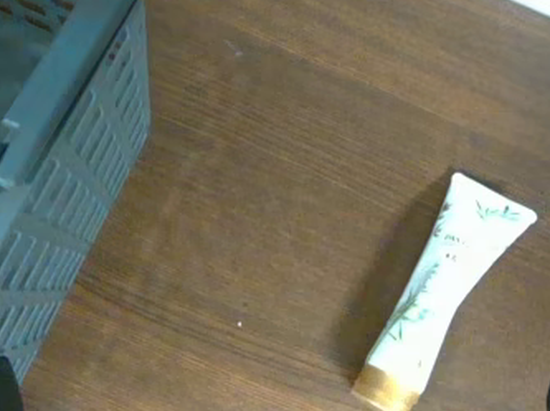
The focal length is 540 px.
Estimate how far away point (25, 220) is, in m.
0.25
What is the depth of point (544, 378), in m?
0.46
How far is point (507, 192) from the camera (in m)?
0.49
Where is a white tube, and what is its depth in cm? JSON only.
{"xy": [483, 220], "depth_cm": 45.5}
